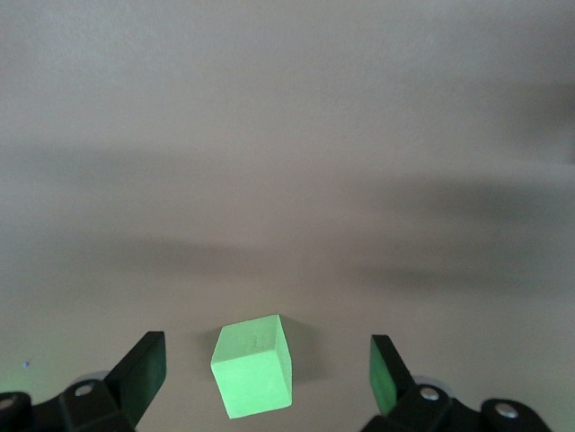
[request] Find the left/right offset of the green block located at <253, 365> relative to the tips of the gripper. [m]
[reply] The left/right displacement of the green block located at <253, 365> relative to the tool tip is 0.021 m to the left.
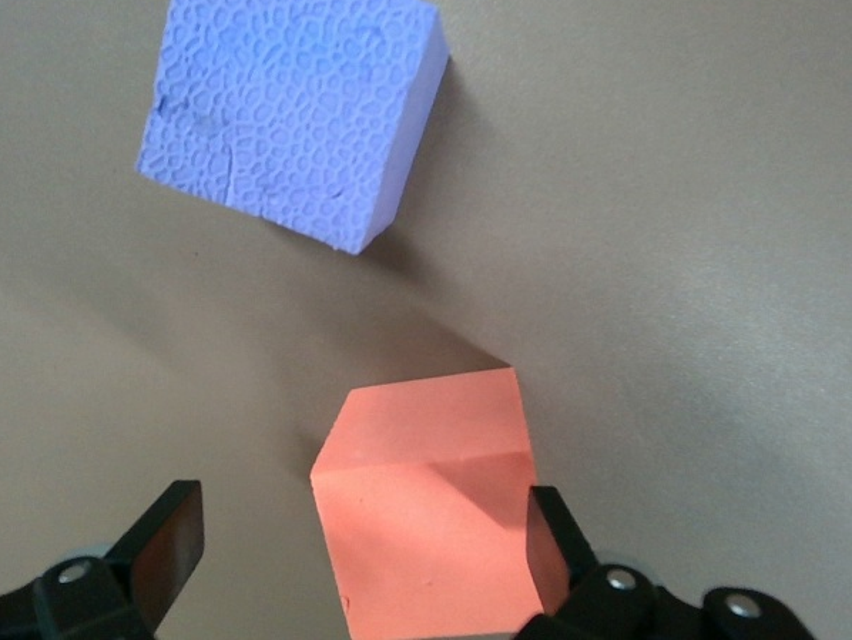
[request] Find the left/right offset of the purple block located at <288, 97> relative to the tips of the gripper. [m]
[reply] The left/right displacement of the purple block located at <288, 97> relative to the tool tip is 0.016 m to the left.
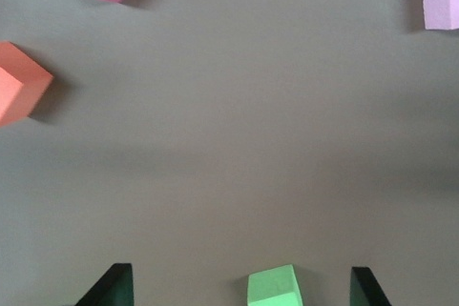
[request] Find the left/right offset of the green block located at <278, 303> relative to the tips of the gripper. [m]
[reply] The left/right displacement of the green block located at <278, 303> relative to the tool tip is 0.025 m to the right.
